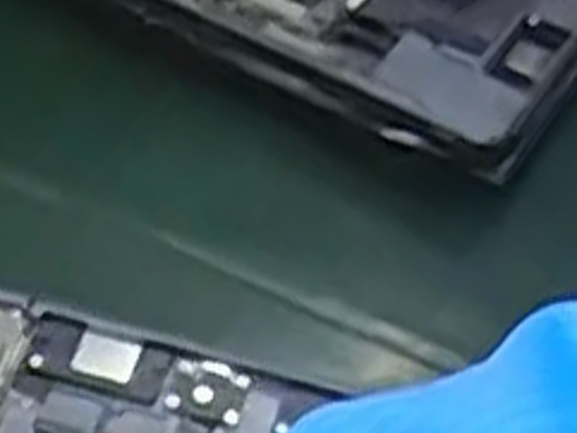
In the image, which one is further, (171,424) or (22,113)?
(22,113)

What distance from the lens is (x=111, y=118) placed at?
0.510 metres

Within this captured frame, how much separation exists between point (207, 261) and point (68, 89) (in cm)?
8.0

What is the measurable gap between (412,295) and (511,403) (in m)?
0.197

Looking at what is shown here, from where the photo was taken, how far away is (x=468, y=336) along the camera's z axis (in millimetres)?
489

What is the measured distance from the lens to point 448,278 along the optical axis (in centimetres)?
50.1

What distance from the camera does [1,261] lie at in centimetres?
47.2

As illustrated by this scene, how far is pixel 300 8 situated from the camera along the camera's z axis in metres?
0.523

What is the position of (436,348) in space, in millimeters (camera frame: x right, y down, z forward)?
(46, 41, 480)

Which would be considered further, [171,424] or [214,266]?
[214,266]

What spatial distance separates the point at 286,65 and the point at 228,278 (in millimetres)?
76

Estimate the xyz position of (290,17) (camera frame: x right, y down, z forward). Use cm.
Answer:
(0.1, -6.8, 52.1)

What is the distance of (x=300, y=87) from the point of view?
50.4 centimetres

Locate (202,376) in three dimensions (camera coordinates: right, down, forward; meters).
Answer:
(-0.024, 0.044, 0.419)

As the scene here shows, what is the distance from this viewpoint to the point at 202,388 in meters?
0.416

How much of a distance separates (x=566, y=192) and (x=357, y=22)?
0.090 metres

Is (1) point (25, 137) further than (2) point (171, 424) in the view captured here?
Yes

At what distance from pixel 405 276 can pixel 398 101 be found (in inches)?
2.24

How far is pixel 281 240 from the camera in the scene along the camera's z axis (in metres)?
0.498

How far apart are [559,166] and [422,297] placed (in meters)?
0.066

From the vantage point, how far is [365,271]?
1.630ft
